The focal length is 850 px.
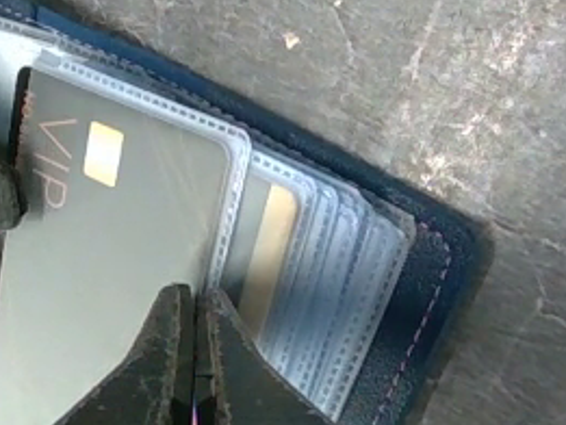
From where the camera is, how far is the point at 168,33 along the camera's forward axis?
0.530 ft

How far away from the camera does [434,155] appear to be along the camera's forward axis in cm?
13.6

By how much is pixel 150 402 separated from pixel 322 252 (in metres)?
0.055

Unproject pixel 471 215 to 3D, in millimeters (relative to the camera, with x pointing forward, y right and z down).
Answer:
(135, 29, 0)

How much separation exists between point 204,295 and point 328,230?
23 mm

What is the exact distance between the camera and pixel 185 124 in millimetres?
149

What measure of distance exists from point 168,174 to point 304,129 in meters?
0.026

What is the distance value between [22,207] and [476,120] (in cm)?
9.3

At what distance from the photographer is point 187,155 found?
0.150m

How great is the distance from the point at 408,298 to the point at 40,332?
0.084 metres

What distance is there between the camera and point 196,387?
0.101 m

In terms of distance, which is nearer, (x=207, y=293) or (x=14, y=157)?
(x=207, y=293)

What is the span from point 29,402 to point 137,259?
5.1 centimetres

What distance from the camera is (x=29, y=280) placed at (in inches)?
7.01

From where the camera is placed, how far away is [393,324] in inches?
5.53

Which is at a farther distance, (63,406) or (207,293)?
(63,406)

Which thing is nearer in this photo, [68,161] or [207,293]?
[207,293]

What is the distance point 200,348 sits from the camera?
0.379 ft

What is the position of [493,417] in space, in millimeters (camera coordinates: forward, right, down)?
(139, 33, 33)

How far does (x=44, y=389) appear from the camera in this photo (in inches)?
7.21

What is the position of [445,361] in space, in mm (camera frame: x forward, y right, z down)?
(142, 26, 24)
